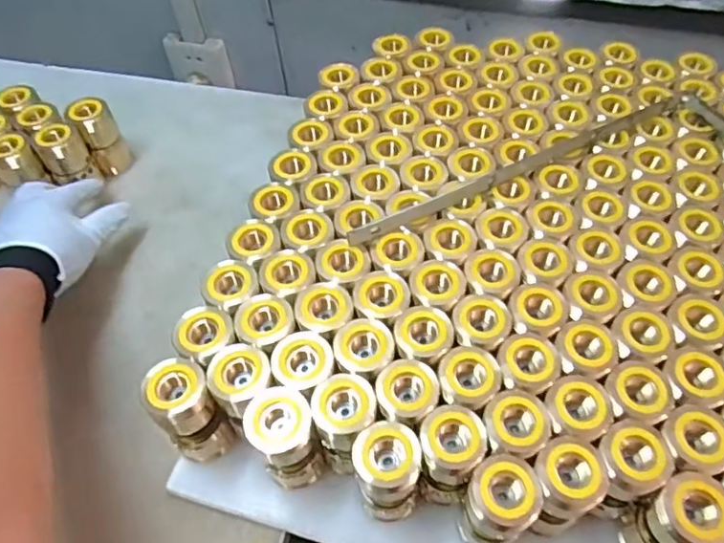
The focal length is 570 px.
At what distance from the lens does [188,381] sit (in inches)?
14.91

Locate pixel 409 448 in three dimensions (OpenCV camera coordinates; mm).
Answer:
(29, 106, 342)

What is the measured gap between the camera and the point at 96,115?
0.588 metres

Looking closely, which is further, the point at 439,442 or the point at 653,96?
the point at 653,96

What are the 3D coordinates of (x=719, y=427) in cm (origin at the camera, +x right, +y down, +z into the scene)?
(21.9, 9.6, 33.9)

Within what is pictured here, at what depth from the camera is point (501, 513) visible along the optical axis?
327 millimetres

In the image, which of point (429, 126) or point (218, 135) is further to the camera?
point (218, 135)

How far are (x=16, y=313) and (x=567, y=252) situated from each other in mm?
382

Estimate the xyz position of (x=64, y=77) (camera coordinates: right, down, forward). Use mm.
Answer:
(-359, -234, 713)

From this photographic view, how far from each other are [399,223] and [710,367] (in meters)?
0.238

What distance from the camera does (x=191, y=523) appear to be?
41.4 centimetres

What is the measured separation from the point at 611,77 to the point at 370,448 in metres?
0.421

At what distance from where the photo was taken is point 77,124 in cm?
57.7

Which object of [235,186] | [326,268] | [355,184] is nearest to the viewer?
[326,268]

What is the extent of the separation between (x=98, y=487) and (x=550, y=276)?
0.366m

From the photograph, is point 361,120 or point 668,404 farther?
point 361,120

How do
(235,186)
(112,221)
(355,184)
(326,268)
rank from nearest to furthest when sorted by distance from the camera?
(326,268) → (355,184) → (112,221) → (235,186)

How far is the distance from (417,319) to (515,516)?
13.6 cm

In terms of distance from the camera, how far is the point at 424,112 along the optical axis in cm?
52.1

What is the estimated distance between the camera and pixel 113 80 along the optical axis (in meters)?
0.700

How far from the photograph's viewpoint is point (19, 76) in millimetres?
737

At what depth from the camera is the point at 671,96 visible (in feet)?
1.640

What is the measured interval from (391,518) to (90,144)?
45.9 cm
